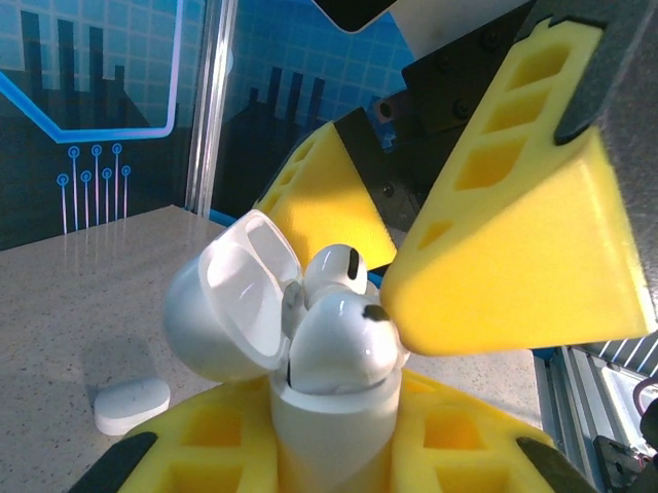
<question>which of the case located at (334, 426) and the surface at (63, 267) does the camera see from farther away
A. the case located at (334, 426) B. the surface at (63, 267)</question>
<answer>B</answer>
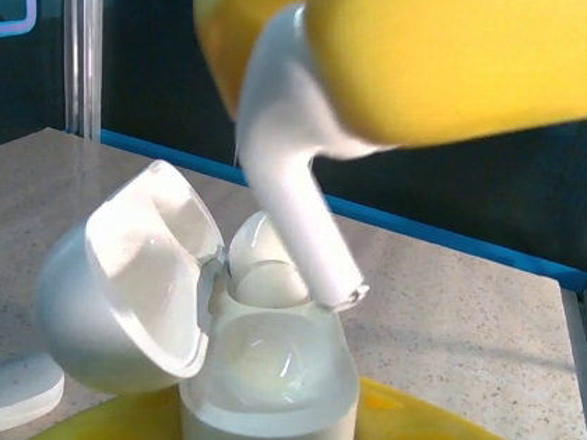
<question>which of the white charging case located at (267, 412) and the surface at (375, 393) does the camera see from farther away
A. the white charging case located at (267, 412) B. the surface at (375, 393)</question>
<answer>B</answer>
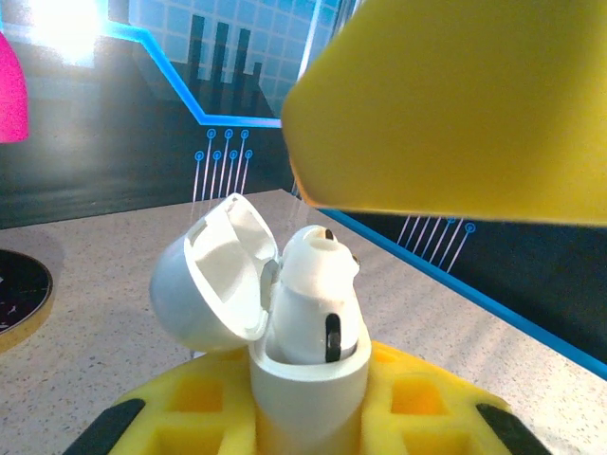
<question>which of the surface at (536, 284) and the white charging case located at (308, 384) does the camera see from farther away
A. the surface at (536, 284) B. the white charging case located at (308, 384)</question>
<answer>A</answer>
